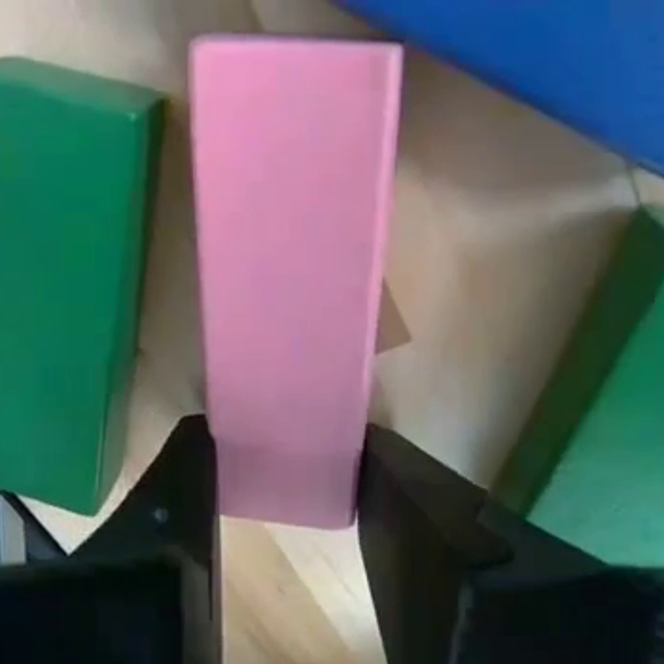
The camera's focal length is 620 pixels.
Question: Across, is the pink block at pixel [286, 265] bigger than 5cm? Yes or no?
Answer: No.

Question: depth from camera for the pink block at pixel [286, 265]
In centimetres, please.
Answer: 8.2cm.

